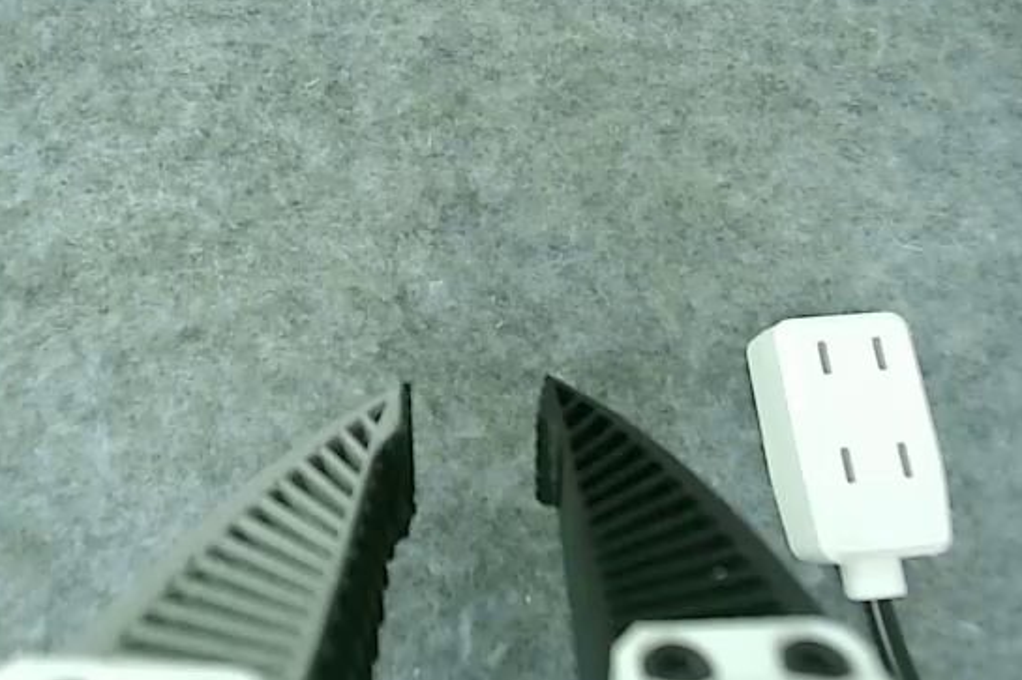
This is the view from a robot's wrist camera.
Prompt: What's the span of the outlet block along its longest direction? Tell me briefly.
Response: The length of the outlet block is about 2.2 in.

